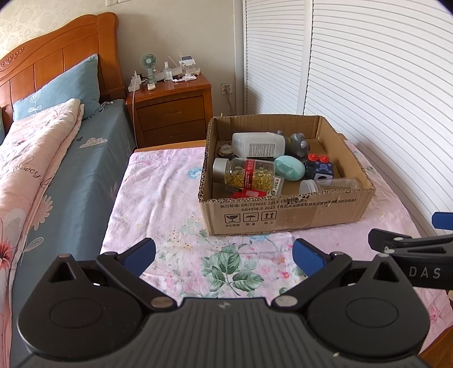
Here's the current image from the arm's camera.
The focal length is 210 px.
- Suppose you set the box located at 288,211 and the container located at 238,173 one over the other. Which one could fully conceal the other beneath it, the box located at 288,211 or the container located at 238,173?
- the box
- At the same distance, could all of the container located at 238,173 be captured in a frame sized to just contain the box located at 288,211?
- yes
